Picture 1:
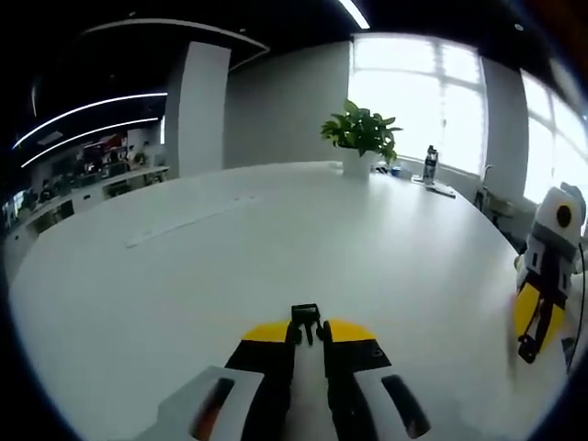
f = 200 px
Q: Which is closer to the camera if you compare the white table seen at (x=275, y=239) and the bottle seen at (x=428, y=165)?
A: the white table
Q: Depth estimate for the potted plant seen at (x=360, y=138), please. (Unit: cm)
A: 74.6 cm
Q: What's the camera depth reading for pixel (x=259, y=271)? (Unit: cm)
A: 18.9 cm
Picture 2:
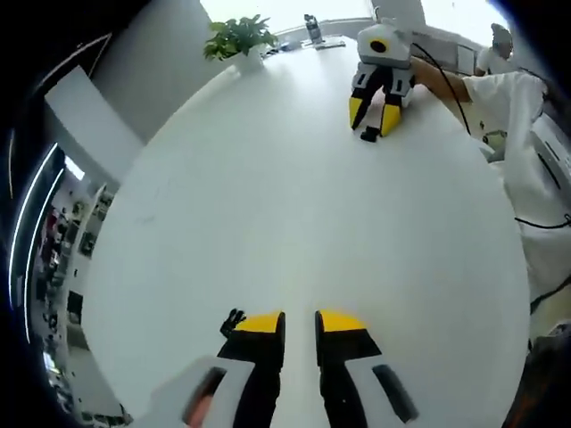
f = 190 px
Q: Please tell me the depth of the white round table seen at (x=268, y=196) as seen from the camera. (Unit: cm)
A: 22.6 cm
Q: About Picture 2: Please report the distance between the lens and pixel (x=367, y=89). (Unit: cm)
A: 21.7 cm
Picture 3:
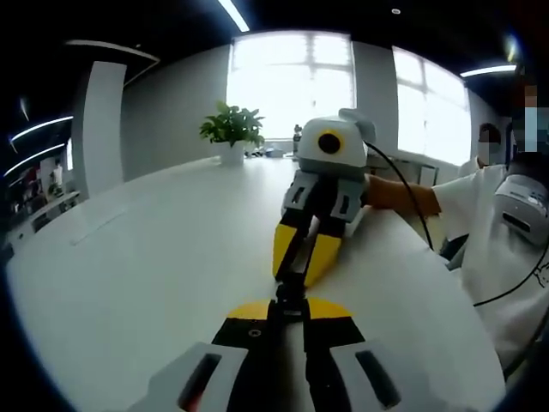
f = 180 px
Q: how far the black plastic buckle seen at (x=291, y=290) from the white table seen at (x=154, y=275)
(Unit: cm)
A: 13.8 cm
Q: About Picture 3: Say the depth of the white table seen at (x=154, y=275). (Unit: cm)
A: 14.5 cm
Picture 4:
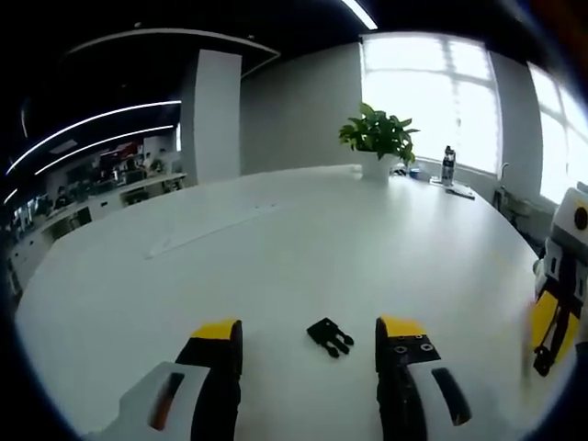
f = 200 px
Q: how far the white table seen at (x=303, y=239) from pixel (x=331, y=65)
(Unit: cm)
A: 278.8 cm
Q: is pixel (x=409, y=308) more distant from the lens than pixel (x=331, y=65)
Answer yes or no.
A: no
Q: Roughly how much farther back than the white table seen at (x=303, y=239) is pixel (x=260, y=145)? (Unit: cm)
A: 289.2 cm
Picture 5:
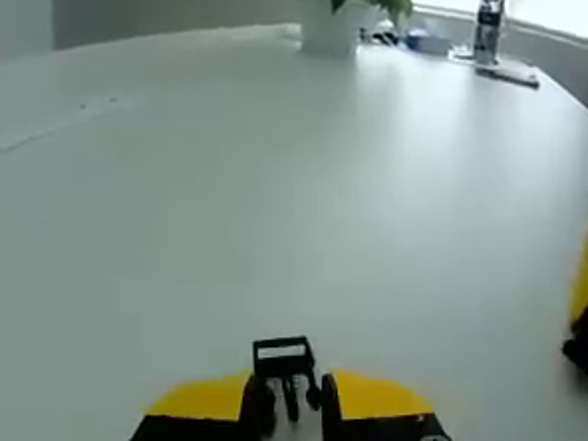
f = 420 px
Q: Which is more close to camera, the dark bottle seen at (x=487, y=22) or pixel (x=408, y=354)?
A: pixel (x=408, y=354)
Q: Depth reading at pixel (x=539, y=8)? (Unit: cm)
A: 176.5 cm
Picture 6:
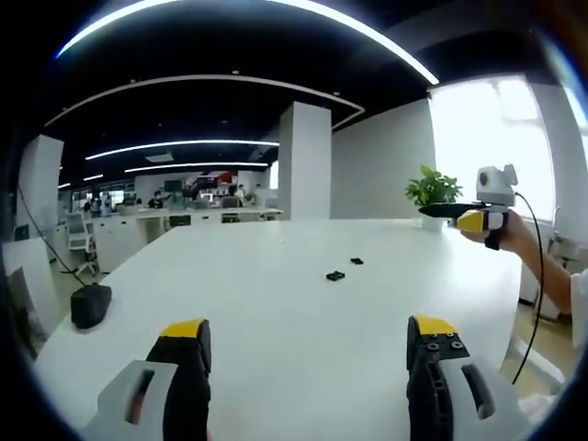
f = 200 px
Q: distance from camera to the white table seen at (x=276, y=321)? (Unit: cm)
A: 19.5 cm
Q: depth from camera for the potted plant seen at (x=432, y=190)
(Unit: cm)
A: 89.4 cm
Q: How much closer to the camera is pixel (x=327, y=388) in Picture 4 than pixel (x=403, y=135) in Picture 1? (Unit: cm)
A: 174.1 cm
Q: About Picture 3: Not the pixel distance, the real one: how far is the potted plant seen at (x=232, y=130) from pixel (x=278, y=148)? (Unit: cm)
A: 54.7 cm
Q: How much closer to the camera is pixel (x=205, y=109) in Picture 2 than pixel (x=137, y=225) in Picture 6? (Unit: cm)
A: 138.0 cm
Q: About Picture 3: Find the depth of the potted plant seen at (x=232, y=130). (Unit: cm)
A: 85.1 cm
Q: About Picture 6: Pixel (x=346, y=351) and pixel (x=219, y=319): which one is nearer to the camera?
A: pixel (x=346, y=351)
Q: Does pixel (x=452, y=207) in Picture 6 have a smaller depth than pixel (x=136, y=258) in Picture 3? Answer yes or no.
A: no
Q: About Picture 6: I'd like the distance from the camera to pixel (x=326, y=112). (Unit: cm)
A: 296.9 cm
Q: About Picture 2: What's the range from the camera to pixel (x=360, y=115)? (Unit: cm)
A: 23.2 cm
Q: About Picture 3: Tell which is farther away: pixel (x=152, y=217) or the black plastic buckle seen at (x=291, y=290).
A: pixel (x=152, y=217)
